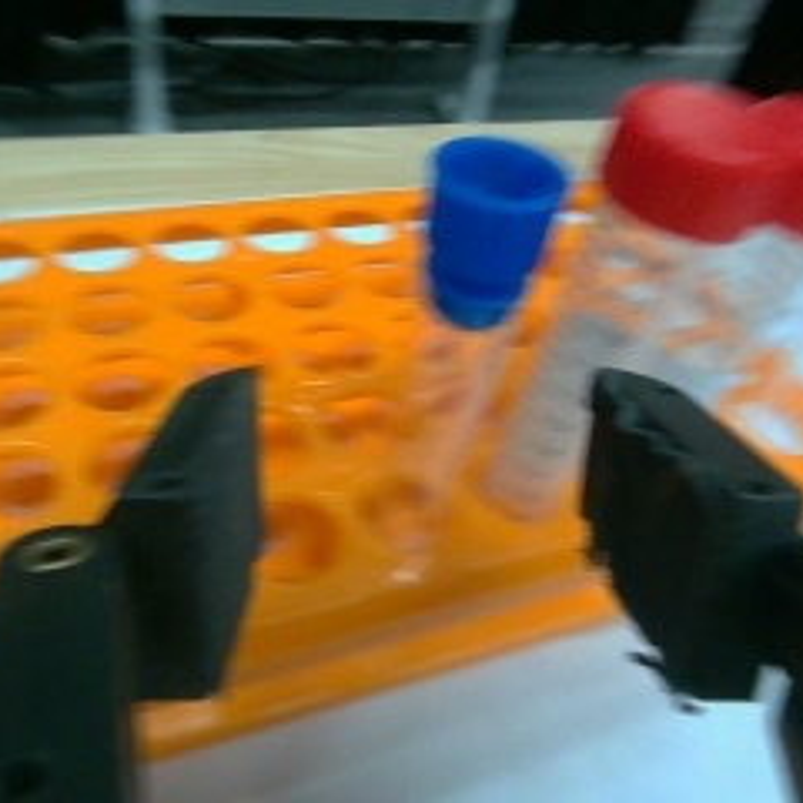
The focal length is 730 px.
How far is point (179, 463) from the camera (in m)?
0.08
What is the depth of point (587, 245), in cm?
9.6
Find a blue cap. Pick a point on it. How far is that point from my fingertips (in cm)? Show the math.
Where the fingertips would meet: at (419, 450), depth ~ 11.4 cm
Blue cap: at (496, 182), depth ~ 8.4 cm
Ahead = object depth - fingertip depth = 8.4 - 11.4 = -3.0 cm
Right of the fingertips ~ 0.6 cm
Down from the fingertips ~ -3.3 cm
Total distance = sqrt(ahead**2 + right**2 + down**2) = sqrt((-3.0)**2 + 0.6**2 + (-3.3)**2) = 4.5 cm
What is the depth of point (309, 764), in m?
0.14
